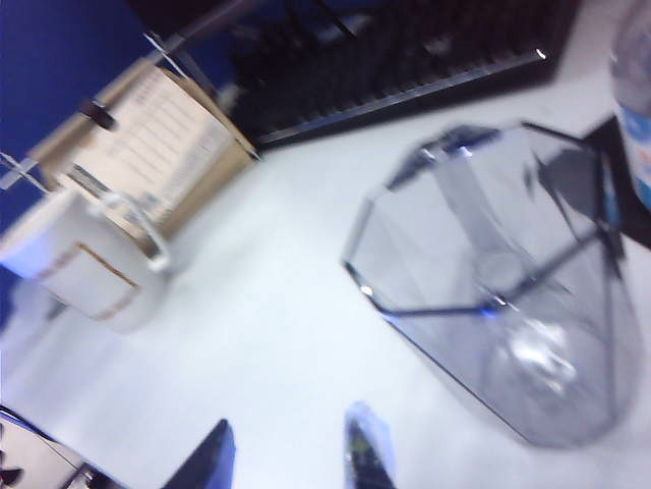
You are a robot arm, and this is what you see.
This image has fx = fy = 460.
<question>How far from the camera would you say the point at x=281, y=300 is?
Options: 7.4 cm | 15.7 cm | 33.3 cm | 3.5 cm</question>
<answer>33.3 cm</answer>
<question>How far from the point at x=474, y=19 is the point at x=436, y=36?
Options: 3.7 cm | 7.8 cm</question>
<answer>3.7 cm</answer>
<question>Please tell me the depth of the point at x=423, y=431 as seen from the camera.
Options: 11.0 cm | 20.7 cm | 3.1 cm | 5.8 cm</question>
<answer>20.7 cm</answer>
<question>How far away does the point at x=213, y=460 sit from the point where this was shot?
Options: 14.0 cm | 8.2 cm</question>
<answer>8.2 cm</answer>
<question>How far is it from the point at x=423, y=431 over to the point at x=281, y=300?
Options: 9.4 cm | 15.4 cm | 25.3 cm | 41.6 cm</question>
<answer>15.4 cm</answer>
